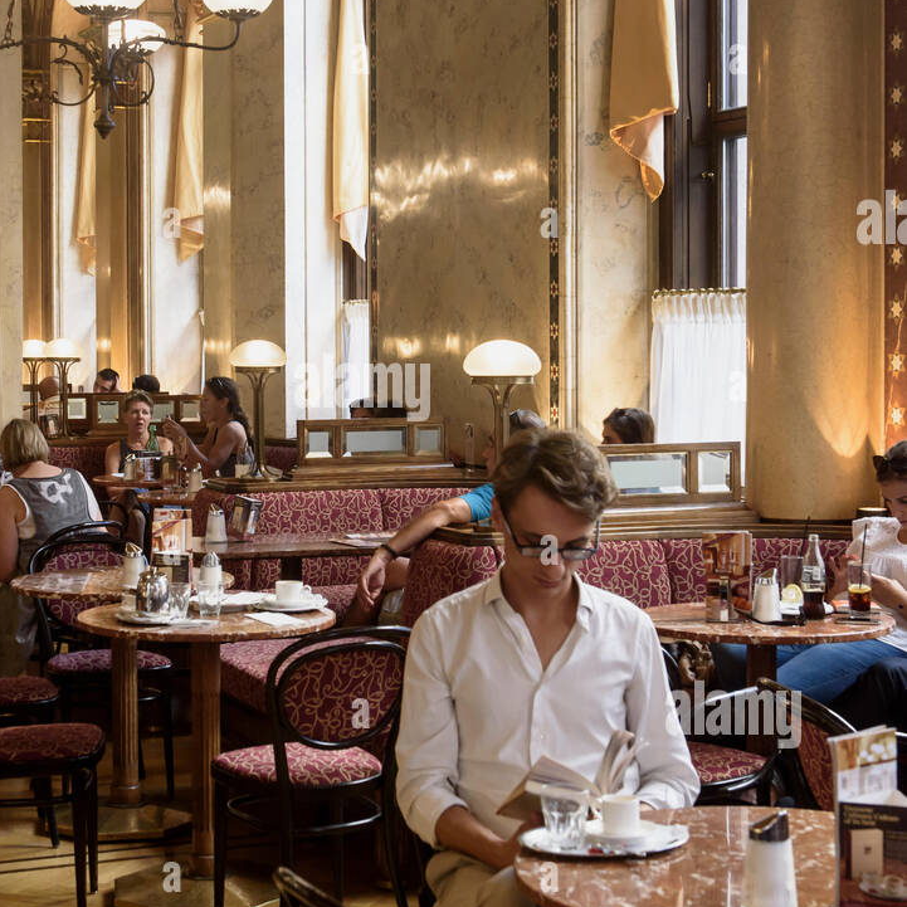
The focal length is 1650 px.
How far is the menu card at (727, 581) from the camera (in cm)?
503.9
